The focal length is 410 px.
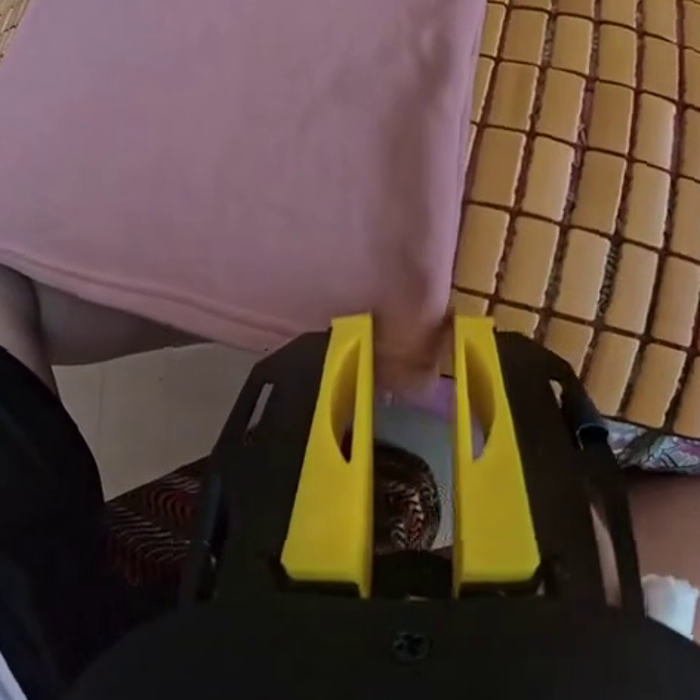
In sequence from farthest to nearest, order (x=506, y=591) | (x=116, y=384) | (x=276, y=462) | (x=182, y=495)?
(x=116, y=384), (x=182, y=495), (x=276, y=462), (x=506, y=591)

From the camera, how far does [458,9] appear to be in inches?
6.23

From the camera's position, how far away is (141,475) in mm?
972

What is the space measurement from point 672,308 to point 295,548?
7.12 inches

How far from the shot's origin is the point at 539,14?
154 millimetres

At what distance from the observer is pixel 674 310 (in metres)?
0.148

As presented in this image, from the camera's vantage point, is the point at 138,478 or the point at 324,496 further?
the point at 138,478

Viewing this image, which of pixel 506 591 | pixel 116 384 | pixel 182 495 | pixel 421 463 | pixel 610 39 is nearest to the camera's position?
pixel 506 591

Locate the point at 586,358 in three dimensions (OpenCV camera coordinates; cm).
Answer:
(10.5, 0.5, 16.4)

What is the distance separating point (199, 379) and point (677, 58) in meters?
0.935

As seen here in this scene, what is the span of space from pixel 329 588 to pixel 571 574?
0.127ft

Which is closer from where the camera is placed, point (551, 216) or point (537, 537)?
point (537, 537)

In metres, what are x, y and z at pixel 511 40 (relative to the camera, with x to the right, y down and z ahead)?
(0.077, -0.156, 0.161)

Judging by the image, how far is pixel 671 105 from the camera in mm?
138

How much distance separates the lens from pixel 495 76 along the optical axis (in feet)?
0.543

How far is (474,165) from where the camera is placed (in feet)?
0.561

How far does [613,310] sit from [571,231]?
4.0 cm

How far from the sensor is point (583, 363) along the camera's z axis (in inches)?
6.49

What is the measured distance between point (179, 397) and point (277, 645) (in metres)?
0.947

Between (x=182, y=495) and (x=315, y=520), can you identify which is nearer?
(x=315, y=520)

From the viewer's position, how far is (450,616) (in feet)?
0.159

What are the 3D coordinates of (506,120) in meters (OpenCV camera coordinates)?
(0.071, -0.107, 0.165)

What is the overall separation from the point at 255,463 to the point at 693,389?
7.40 inches
